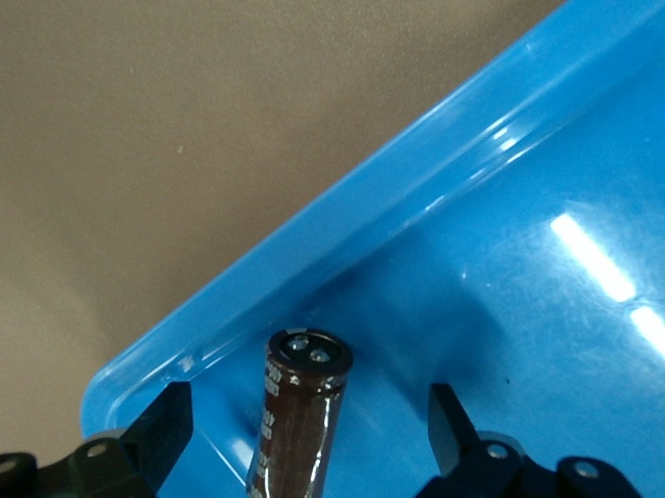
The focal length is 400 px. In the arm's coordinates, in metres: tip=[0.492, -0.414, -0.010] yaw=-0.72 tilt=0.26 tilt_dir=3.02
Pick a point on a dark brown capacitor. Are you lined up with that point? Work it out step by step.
Dark brown capacitor: at (300, 425)
Spot straight below the gripper: (310, 405)
Gap right in the image: about 0.006 m, ignoring height (the point only appears left of the landing spot because of the viewpoint)
Gap up in the image: about 0.014 m, ignoring height (the point only appears below the landing spot because of the viewpoint)
Image right, in the arm's axes = (cos(yaw), sin(yaw)) = (cos(-0.72), sin(-0.72)) = (0.752, -0.659)
Image up, in the arm's axes = (-sin(yaw), cos(yaw)) = (0.659, 0.752)
Move = gap right * image right + gap up * image up = 0.006 * (0.752, -0.659) + 0.014 * (0.659, 0.752) = (0.014, 0.007) m
Goal = tip + move = (0.492, -0.414) + (0.014, 0.007) = (0.506, -0.407) m
Length of the move = sqrt(0.014^2 + 0.007^2) = 0.016 m
Lined up (within 0.02 m)? 0.016 < 0.02, so yes
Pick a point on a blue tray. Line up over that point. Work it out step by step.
Blue tray: at (417, 198)
Spot straight below the gripper: (310, 405)
Gap right in the image: about 0.040 m
Gap up in the image: about 0.087 m
Image right, in the arm's axes = (cos(yaw), sin(yaw)) = (cos(-0.72), sin(-0.72)) = (0.752, -0.659)
Image up, in the arm's axes = (-sin(yaw), cos(yaw)) = (0.659, 0.752)
Move = gap right * image right + gap up * image up = 0.040 * (0.752, -0.659) + 0.087 * (0.659, 0.752) = (0.087, 0.039) m
Goal = tip + move = (0.492, -0.414) + (0.087, 0.039) = (0.579, -0.375) m
Length of the move = sqrt(0.087^2 + 0.039^2) = 0.095 m
Lined up already (within 0.02 m)? 0.095 >= 0.02, so no
